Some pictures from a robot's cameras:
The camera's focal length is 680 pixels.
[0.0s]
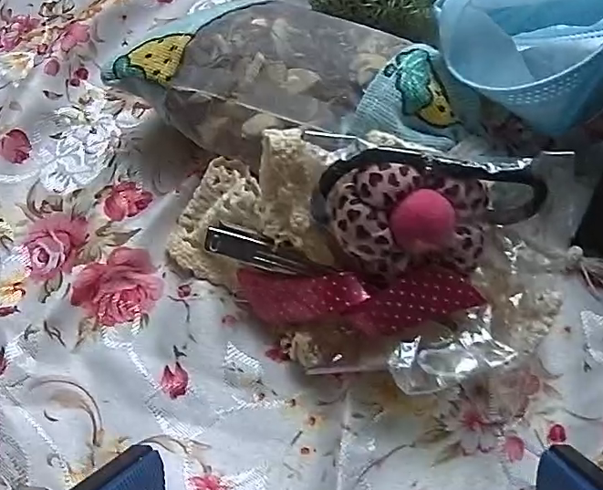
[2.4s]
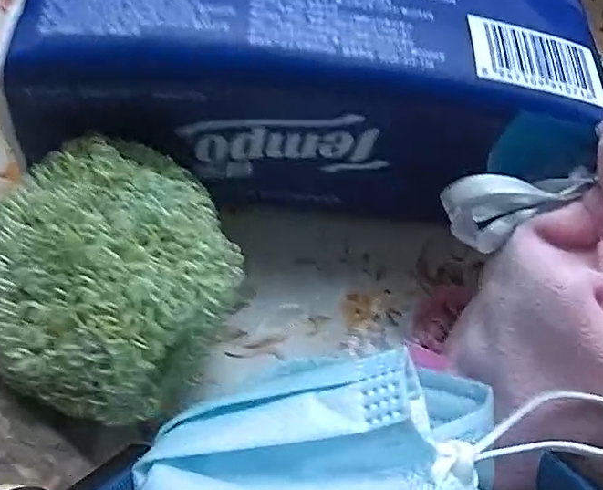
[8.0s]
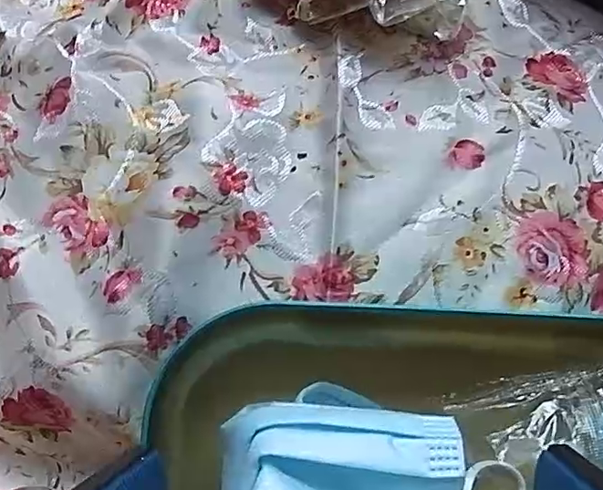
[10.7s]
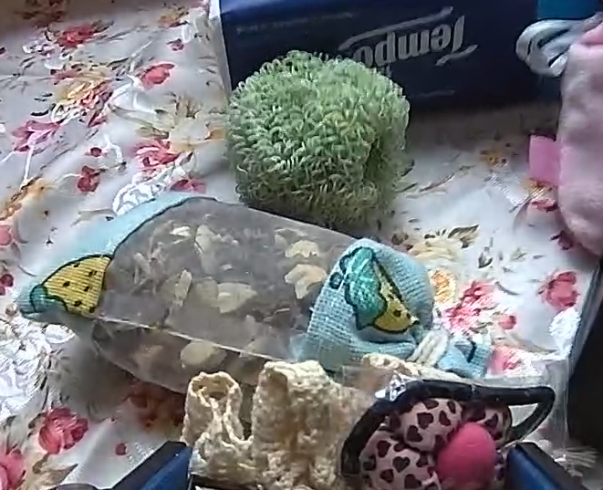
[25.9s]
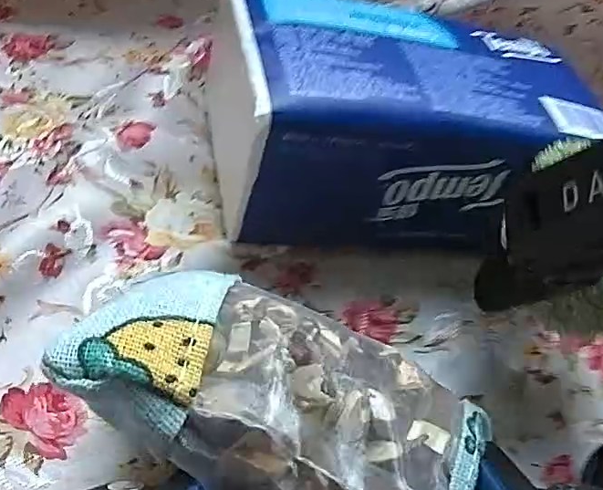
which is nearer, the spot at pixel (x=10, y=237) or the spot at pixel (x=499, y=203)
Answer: the spot at pixel (x=10, y=237)
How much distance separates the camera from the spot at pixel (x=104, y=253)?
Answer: 22.5 cm
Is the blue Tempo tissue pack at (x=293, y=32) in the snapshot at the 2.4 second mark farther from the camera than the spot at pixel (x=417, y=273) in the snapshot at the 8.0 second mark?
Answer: no
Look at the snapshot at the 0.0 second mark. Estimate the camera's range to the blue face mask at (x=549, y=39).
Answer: 18.3 cm
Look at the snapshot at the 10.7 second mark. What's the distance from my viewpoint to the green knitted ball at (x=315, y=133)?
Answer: 21.1 cm
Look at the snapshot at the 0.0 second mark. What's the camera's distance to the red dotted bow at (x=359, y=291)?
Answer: 17.1 cm
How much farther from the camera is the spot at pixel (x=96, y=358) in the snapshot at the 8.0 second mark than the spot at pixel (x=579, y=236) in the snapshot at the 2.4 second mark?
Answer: 5.6 cm
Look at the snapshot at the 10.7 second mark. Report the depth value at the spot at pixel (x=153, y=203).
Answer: 21.0 cm
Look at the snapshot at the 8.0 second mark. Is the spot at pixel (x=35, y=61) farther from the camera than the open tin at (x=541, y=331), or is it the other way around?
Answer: the spot at pixel (x=35, y=61)
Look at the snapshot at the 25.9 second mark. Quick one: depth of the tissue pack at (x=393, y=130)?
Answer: 21.7 cm
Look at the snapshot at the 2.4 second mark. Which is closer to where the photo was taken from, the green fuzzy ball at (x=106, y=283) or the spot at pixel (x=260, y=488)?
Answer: the spot at pixel (x=260, y=488)
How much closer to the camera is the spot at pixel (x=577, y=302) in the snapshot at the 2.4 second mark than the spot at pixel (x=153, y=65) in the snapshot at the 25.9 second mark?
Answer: 15.7 cm
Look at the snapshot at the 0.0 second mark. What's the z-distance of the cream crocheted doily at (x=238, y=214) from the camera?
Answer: 19.2 cm
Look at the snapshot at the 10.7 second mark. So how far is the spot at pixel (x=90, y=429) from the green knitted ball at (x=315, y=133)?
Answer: 11.5 cm
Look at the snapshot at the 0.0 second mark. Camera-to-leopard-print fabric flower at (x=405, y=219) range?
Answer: 16.3 cm
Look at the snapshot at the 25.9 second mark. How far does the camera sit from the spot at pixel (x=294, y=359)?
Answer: 12.7 cm
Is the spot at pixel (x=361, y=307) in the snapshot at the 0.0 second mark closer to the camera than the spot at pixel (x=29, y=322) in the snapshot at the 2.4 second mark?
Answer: no
